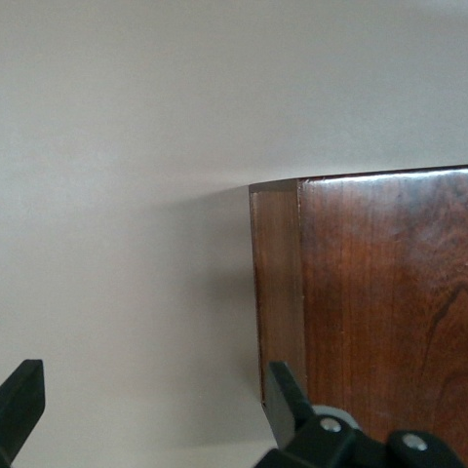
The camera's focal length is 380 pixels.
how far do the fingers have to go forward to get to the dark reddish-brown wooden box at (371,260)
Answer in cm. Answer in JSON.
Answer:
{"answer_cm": 19.8}
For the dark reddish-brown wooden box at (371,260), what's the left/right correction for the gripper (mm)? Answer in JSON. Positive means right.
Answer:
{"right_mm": 195}
